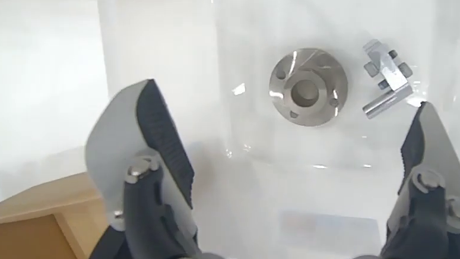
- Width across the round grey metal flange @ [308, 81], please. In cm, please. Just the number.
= 5.2
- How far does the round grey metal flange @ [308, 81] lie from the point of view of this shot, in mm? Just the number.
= 187
